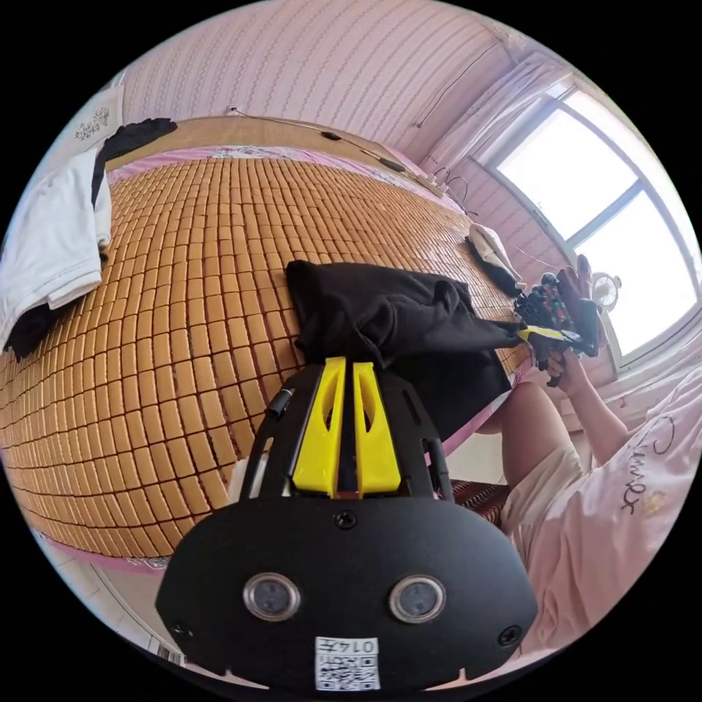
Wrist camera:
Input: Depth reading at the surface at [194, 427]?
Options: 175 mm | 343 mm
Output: 175 mm
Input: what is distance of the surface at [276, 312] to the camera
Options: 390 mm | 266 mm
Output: 266 mm
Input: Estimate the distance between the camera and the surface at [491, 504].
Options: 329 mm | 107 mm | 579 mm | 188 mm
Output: 329 mm
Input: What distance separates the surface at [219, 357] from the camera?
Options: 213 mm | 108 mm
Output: 213 mm
